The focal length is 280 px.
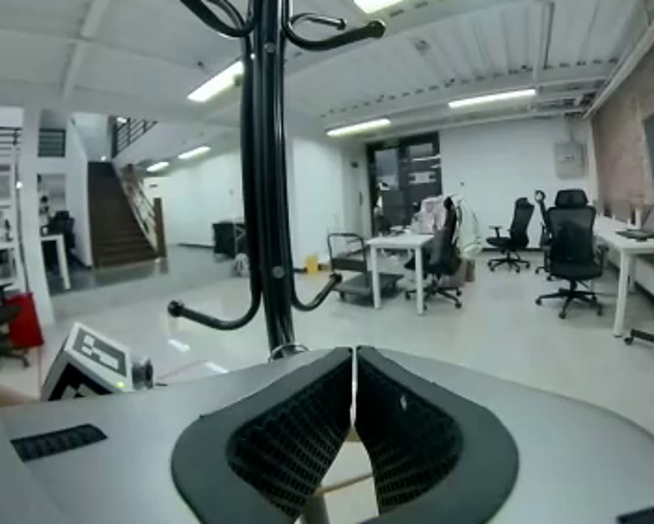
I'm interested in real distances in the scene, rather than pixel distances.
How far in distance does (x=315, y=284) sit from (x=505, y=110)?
14.480 feet

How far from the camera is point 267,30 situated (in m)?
0.241

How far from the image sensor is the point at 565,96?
288.6 centimetres

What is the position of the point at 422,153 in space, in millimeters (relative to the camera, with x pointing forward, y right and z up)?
(4695, 1753, 1968)

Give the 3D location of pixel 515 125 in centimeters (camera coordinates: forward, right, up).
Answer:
(395.4, 336.7, 234.1)

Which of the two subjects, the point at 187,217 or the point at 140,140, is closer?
the point at 140,140

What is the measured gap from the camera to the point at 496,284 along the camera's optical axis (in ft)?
11.148

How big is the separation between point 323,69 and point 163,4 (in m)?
2.011

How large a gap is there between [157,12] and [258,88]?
2.637 m

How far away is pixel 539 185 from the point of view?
399.4cm

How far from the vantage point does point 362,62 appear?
2829 millimetres

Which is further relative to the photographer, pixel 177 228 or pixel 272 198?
pixel 177 228

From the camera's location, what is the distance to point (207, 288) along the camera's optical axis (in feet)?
14.109

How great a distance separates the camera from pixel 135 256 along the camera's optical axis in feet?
17.853

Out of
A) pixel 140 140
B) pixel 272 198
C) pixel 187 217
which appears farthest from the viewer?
pixel 187 217

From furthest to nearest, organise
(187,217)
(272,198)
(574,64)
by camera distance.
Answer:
(187,217) → (574,64) → (272,198)

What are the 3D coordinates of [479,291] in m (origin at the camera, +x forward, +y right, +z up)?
(3.245, 1.899, -0.422)

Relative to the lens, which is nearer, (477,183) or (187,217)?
(477,183)

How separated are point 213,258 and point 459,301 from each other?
4.657 meters

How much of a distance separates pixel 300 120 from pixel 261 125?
15.887 ft

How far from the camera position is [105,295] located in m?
3.665

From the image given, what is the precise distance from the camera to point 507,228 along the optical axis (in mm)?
4516

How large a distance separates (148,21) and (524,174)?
5.705 metres
